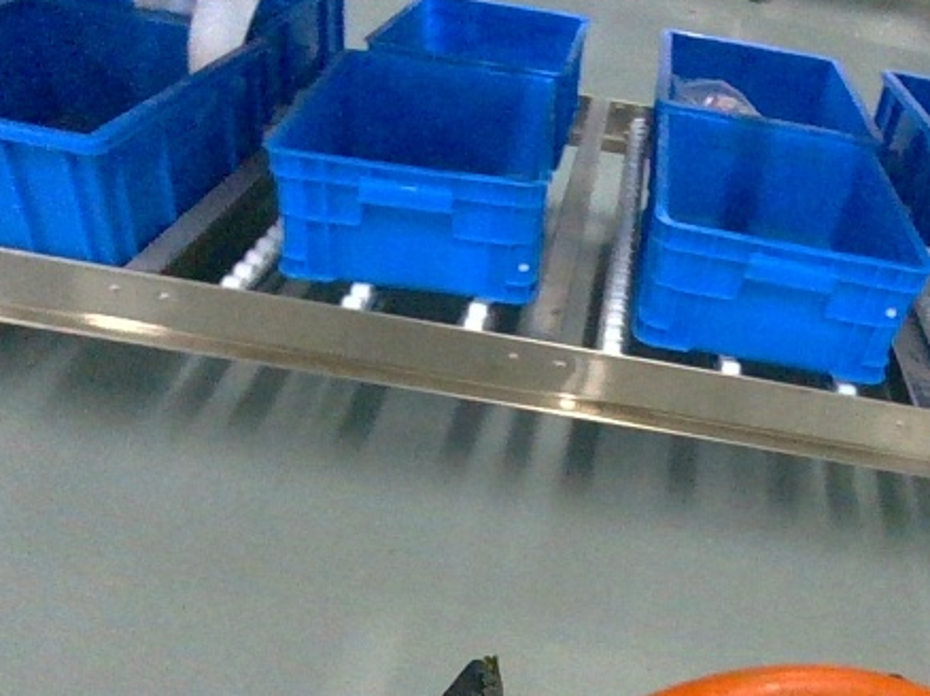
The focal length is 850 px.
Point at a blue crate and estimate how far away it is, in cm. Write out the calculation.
Position in the image: (784, 257)
Opposite edges: (647, 222), (929, 273)
Span in pixels = √((929 − 647)² + (273 − 222)²) = 287 px
Physical span ≈ 32.3 cm
Depth = focal length × physical span / span in pixels = 850 × 32.3 / 287 = 95.7 cm
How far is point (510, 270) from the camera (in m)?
1.03
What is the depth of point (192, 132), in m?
1.08
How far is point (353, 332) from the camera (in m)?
0.98
